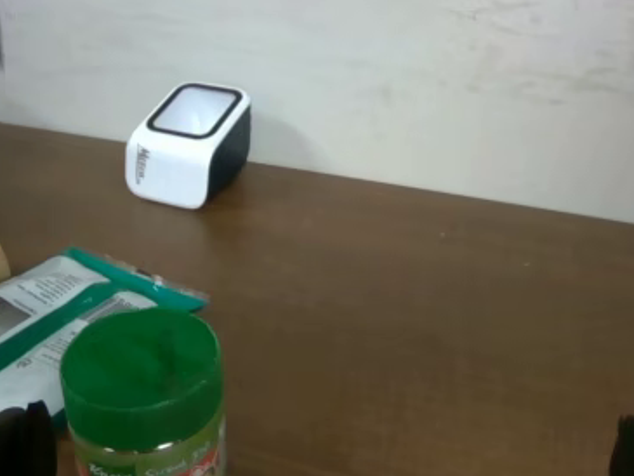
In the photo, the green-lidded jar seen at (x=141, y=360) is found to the left of the gripper.
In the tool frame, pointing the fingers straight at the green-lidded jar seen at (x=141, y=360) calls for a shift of 75 mm left and 73 mm down.
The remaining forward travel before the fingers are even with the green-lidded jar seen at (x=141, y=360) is 120 mm.
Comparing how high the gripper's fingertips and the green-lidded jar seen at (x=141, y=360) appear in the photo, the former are lower.
